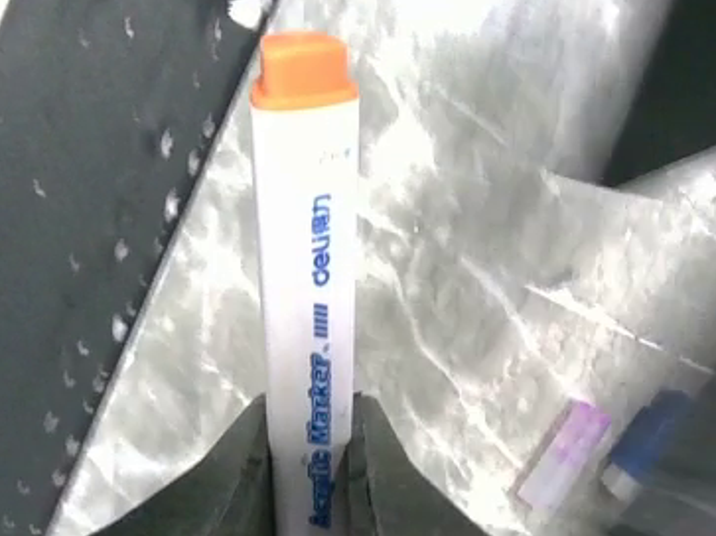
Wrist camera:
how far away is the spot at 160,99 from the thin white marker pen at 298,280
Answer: approximately 13.8 cm
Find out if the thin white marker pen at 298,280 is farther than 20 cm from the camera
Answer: nope
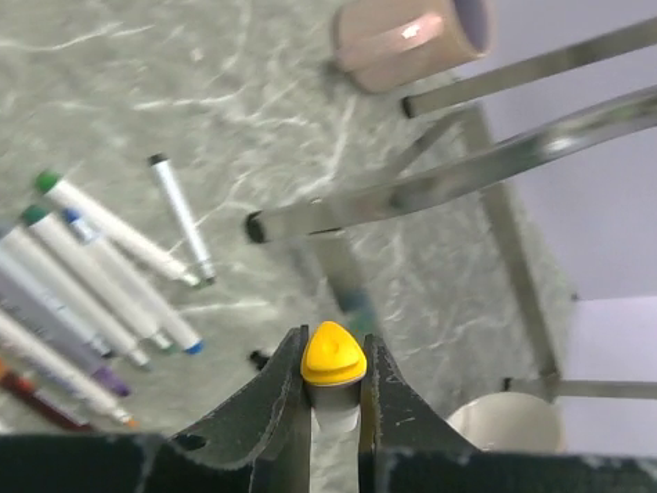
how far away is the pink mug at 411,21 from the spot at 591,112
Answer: approximately 20.2 cm
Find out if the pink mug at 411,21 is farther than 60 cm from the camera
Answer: nope
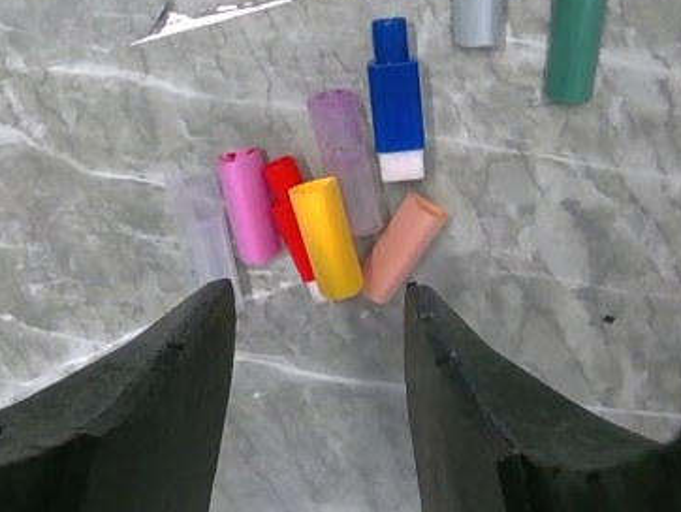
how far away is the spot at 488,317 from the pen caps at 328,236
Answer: approximately 6.0 cm
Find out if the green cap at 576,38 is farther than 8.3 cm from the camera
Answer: yep
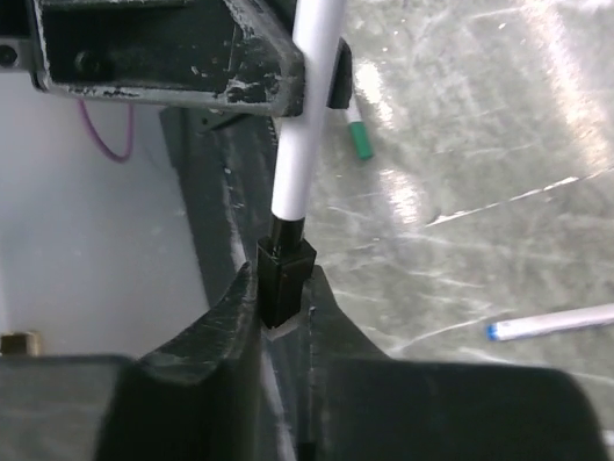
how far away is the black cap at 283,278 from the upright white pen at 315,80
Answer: approximately 5.3 cm
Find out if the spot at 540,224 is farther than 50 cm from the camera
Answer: nope
